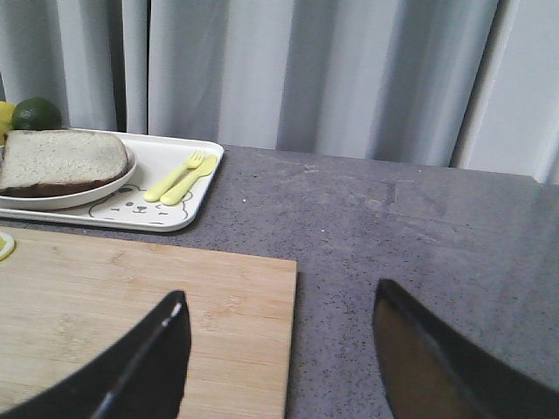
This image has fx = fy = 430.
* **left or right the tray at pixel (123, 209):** left
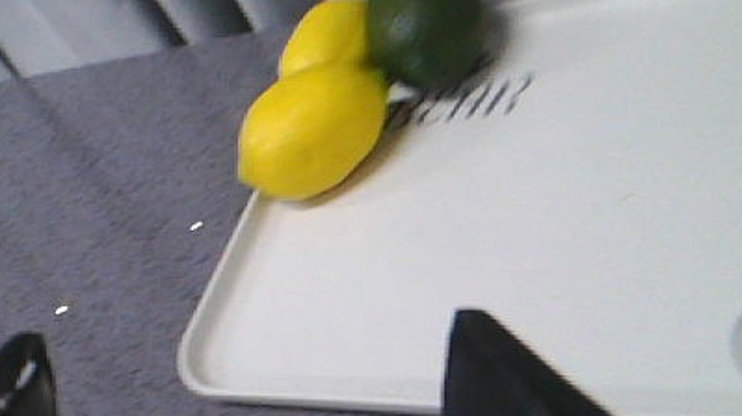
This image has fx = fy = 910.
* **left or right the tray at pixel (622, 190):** right
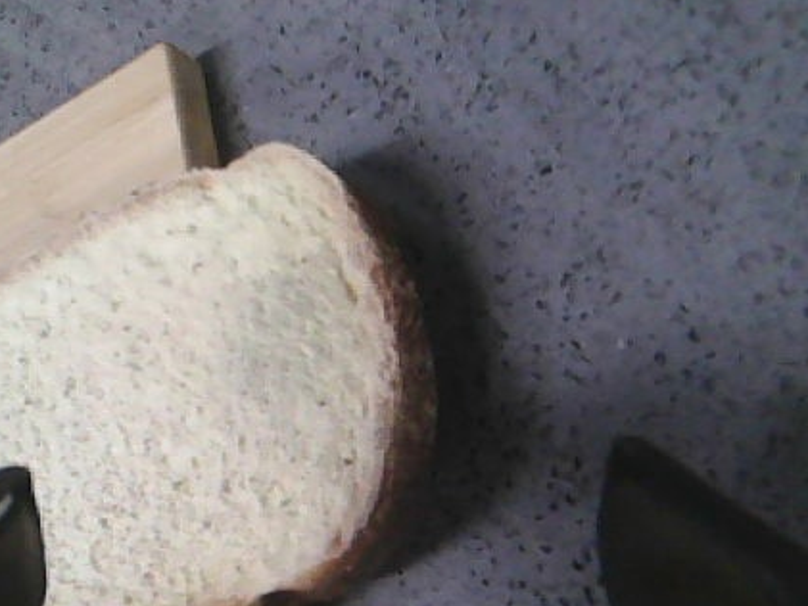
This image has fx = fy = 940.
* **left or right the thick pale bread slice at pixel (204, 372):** left
